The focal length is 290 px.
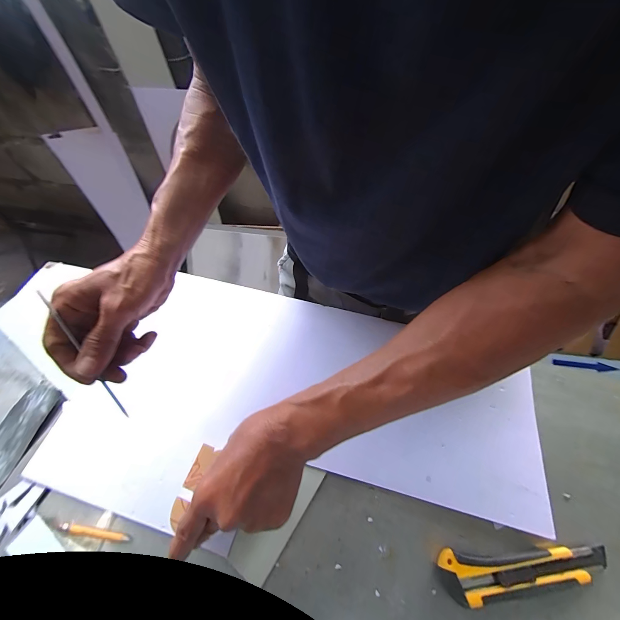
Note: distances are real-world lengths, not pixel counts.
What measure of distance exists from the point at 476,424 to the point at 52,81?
1472mm

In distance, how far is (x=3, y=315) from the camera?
0.503 metres

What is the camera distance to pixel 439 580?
0.960 feet

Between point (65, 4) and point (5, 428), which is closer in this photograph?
point (5, 428)

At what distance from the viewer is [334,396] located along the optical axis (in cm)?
23.2

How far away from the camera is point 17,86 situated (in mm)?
1002

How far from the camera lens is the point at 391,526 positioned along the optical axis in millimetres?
321

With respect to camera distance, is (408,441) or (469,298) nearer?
(469,298)

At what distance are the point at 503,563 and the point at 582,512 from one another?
0.349 ft

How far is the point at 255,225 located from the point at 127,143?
0.533m

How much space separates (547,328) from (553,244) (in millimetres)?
51

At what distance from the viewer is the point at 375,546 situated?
31.4cm

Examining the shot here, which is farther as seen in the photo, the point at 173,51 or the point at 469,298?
the point at 173,51

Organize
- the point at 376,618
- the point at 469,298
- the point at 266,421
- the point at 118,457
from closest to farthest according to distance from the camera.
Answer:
the point at 469,298 → the point at 266,421 → the point at 376,618 → the point at 118,457

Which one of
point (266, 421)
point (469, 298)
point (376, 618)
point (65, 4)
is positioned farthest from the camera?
point (65, 4)

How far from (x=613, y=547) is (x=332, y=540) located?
10.98 inches

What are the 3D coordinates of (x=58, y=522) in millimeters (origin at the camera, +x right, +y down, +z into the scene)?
(-299, 253, 346)

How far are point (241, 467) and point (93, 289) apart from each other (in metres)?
0.200

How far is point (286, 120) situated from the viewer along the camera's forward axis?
20.6 centimetres

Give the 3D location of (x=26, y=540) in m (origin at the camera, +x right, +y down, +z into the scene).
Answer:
(-0.331, 0.269, 0.340)

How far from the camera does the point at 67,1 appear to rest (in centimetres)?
76.8

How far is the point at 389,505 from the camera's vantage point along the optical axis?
33.1 cm

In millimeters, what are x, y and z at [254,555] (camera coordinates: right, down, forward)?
(-60, 264, 314)
